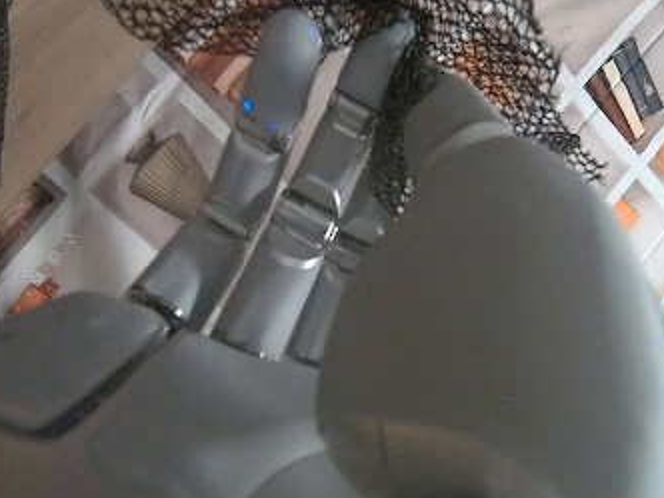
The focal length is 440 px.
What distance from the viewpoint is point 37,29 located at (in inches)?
13.36

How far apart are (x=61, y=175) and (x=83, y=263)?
0.290 feet

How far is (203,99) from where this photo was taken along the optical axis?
1.679 feet

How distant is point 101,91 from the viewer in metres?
0.465

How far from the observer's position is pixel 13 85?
1.161 ft

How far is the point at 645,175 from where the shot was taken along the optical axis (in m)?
0.589

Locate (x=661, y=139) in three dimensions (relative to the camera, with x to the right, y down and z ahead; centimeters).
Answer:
(46.1, -14.2, 59.1)

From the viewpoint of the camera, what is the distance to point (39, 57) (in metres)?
0.361

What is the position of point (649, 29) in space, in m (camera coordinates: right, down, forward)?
(0.438, -0.280, 0.587)

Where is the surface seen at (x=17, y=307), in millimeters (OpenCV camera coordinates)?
(-324, 56, 486)

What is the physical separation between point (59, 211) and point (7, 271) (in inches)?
2.99

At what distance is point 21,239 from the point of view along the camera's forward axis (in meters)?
0.487

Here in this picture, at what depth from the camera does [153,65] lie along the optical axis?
1.642ft

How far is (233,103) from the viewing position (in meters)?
0.516
